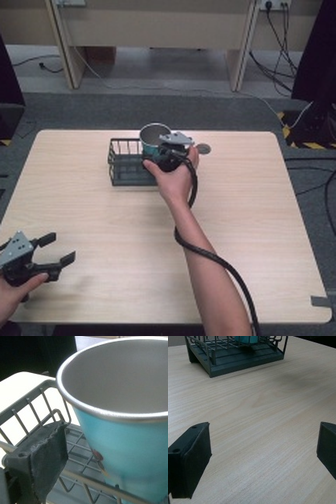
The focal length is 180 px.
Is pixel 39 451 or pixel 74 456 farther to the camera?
pixel 74 456

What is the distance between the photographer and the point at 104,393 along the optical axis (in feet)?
0.451

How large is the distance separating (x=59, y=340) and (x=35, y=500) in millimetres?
1125

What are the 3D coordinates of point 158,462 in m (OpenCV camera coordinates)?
(0.037, 0.022, 0.084)

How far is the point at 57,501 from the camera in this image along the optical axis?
0.201 meters

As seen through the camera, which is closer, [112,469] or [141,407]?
[112,469]

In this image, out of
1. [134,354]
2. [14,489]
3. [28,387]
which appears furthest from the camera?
[28,387]

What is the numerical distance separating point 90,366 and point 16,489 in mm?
75

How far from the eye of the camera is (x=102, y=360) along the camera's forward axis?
0.374 ft

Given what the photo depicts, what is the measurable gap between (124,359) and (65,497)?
157mm

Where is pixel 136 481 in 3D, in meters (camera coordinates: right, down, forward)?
(0.031, 0.036, 0.100)

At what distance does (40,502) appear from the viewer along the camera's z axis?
0.248 ft

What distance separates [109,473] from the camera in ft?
0.359

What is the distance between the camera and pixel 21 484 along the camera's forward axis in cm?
7.1

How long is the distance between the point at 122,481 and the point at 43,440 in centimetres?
5.7

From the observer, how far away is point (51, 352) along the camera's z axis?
1.065m

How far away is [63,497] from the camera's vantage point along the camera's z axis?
0.658 ft

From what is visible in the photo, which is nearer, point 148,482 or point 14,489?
point 14,489

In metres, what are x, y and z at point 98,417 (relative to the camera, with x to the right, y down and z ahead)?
(0.006, -0.001, 0.070)

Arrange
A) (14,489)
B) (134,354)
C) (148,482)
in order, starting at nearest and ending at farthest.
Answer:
(14,489) < (148,482) < (134,354)

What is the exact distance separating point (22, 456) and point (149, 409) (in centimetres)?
10.8

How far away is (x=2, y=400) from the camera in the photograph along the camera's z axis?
405mm

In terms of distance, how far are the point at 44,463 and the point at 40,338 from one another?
1.066 metres
